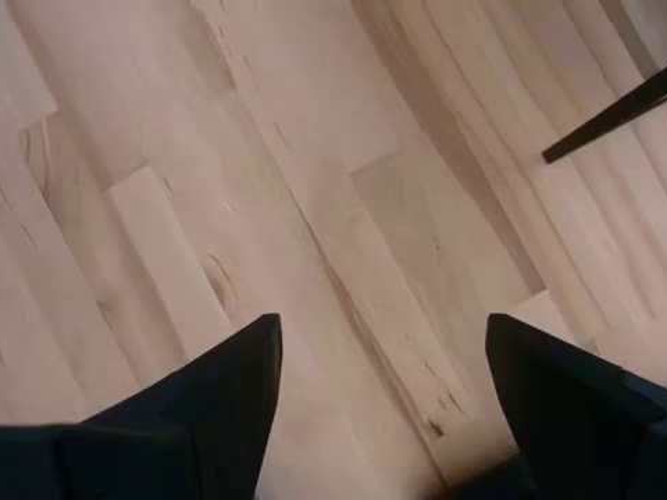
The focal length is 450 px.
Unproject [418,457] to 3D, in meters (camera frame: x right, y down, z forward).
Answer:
(0.067, 0.162, 0.348)

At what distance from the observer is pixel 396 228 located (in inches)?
13.94

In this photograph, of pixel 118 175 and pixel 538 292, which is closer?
pixel 538 292

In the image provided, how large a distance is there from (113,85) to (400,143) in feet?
0.792

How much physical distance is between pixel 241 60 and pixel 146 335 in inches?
9.28

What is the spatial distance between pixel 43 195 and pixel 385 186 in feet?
0.927

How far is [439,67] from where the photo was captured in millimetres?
354

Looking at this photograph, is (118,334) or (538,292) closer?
(538,292)

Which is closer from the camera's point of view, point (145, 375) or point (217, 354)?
point (217, 354)

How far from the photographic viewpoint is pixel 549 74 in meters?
0.346

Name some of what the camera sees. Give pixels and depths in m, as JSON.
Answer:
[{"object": "black shelf leg", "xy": [657, 84], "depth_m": 0.204}]

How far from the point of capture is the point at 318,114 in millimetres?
362

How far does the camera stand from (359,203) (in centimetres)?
35.7

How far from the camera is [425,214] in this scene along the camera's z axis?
1.156 feet

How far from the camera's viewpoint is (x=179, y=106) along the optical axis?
37.2 cm

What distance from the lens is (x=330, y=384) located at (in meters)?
0.356

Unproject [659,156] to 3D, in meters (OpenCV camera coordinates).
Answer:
(0.251, -0.072, 0.337)

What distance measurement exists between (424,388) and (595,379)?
0.294m
